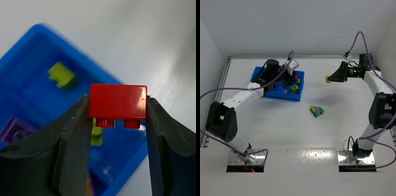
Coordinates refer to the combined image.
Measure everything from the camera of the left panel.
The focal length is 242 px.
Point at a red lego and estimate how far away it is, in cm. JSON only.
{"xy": [118, 102], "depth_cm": 12.9}
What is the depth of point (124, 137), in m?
0.33
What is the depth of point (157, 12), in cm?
38.1
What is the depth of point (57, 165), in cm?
7.5
